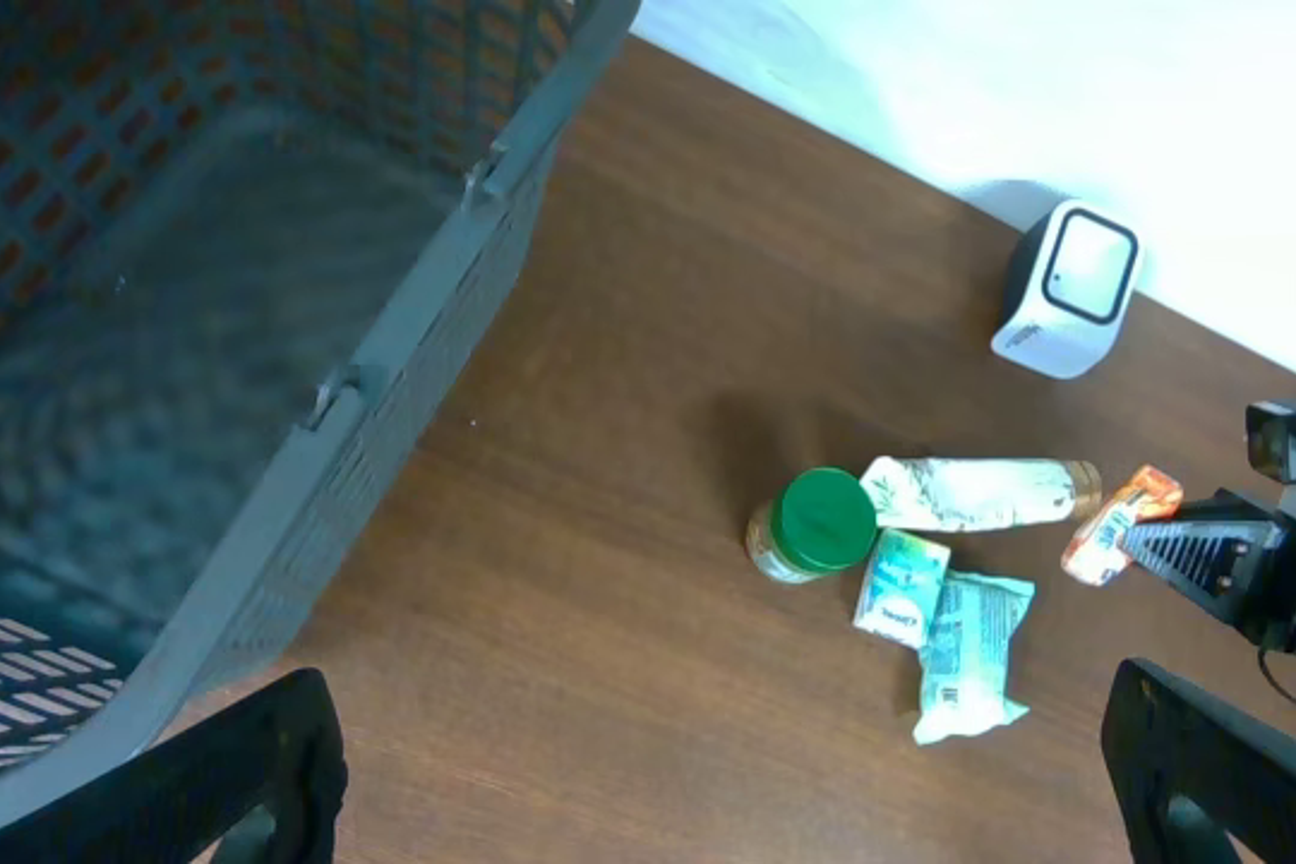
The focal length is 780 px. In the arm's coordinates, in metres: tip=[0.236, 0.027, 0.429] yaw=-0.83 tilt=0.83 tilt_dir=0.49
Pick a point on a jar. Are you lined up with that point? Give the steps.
Jar: pixel (812, 529)
Going straight down, the gripper lands at: (539, 708)
Gap right in the image ~ 0.157 m
Gap up in the image ~ 0.111 m
Image right, in the arm's axes = (cos(yaw), sin(yaw)) = (cos(-0.83), sin(-0.83)) = (0.675, -0.738)
Image up, in the arm's axes = (-sin(yaw), cos(yaw)) = (0.738, 0.675)
Move = gap right * image right + gap up * image up = 0.157 * (0.675, -0.738) + 0.111 * (0.738, 0.675) = (0.188, -0.041) m
Goal = tip + move = (0.236, 0.027) + (0.188, -0.041) = (0.424, -0.014) m
Length of the move = sqrt(0.188**2 + (-0.041)**2) = 0.192 m
Lined up (within 0.02 m)? 0.192 >= 0.02, so no
